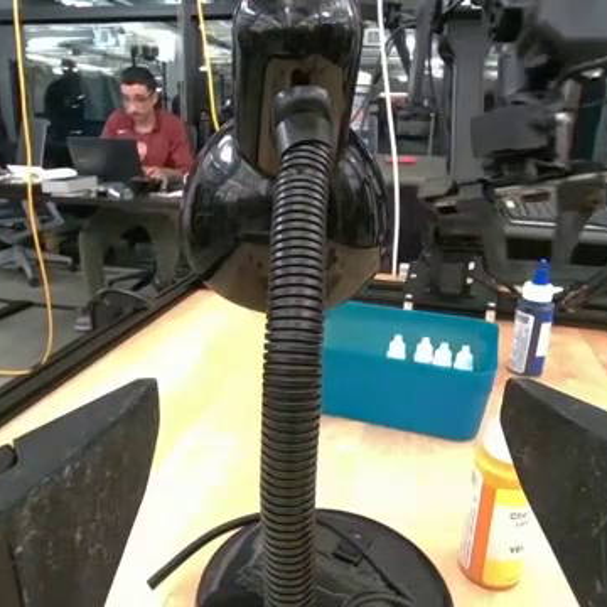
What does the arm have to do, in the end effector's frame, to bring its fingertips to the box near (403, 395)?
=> Right by 84 millimetres, down by 163 millimetres, forward by 300 millimetres.
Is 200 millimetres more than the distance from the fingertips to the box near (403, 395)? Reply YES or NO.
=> NO.
